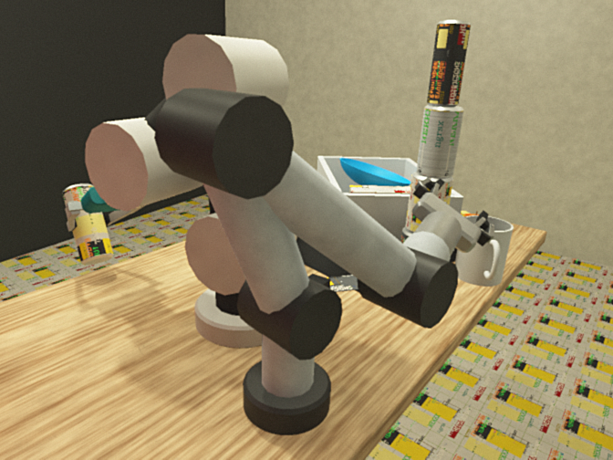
- How far back from the lens is the can at (439, 141)? Use cm.
- 77.0 cm
- depth from camera for the mug at (486, 256)
Use cm.
- 78.9 cm
- Between point (380, 292) and point (191, 247), which is at greater depth?
- point (191, 247)
- How far is point (444, 99) from me, looking through this camera? Use cm.
- 75.6 cm
- If you measured from the camera, would point (524, 374) or point (246, 291) be closer?
- point (246, 291)
- Tell me how far into the scene point (73, 192) sits, measured from the camera. Use cm.
- 75.4 cm
- How long would a straight line from the can at (439, 141) to the mug at (486, 256) be? Use cm.
- 21.8 cm
